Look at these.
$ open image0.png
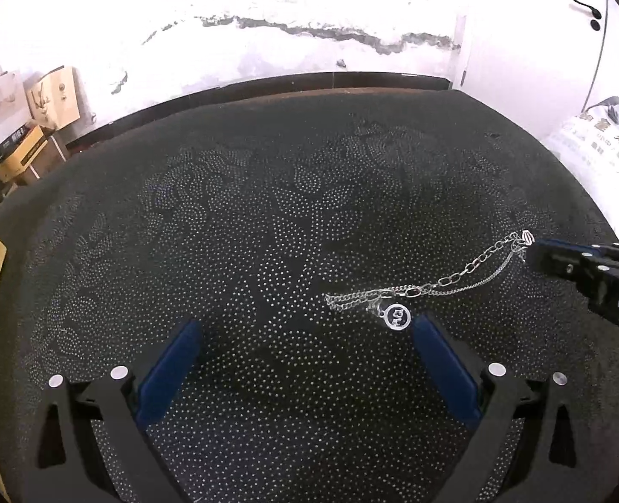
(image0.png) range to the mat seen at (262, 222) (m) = 0.15
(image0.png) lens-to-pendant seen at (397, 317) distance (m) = 0.12
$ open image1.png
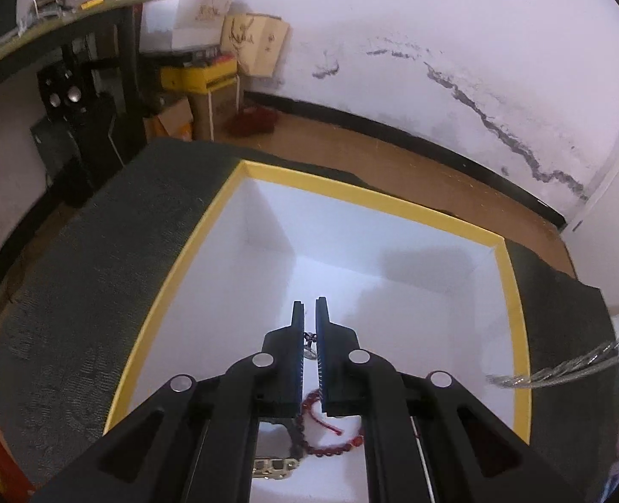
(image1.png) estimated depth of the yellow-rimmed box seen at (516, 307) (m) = 0.16
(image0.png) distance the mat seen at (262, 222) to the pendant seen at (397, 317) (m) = 0.09
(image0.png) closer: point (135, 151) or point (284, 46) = point (135, 151)
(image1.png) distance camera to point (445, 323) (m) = 0.25
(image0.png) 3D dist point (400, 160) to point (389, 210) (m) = 0.06
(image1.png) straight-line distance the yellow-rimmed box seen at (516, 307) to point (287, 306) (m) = 0.20
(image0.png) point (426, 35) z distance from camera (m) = 1.03
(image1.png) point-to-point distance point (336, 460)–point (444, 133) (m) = 1.55
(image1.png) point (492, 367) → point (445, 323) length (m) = 0.09
